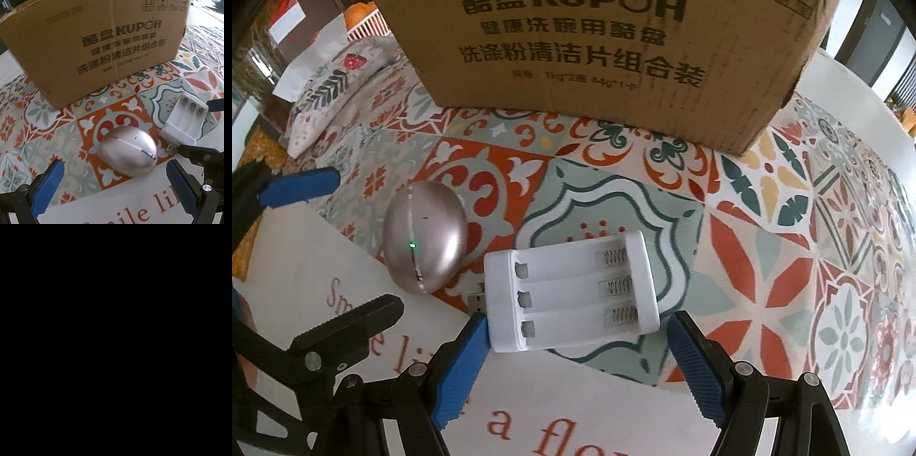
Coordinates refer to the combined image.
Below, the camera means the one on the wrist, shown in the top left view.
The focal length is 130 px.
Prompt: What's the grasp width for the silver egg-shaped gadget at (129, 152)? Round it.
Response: About 2 inches.

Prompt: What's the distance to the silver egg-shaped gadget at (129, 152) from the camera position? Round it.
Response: About 5 inches.

